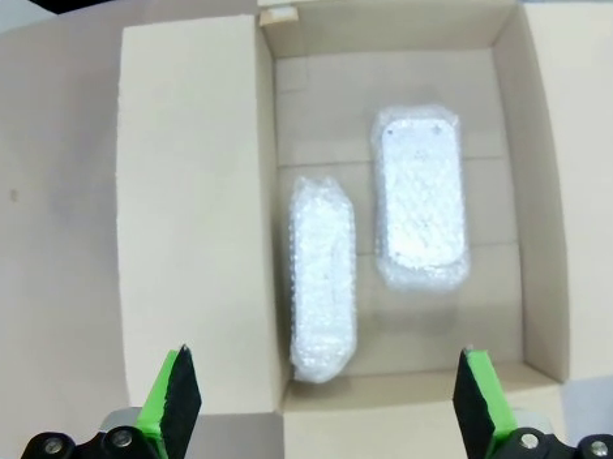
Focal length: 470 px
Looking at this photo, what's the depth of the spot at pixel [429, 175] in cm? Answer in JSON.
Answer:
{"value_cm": 42.3}
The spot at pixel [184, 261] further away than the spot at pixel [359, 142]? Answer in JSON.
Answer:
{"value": false}
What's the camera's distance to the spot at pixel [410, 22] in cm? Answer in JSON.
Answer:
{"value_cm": 42.8}
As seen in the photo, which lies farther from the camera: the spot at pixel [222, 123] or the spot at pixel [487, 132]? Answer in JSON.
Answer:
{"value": "spot at pixel [487, 132]"}
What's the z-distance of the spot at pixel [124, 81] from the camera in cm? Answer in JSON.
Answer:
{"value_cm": 37.9}
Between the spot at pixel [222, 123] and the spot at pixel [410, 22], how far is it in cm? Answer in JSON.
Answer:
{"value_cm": 21.2}
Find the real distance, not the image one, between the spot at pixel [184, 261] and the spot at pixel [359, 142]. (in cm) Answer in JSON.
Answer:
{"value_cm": 22.2}
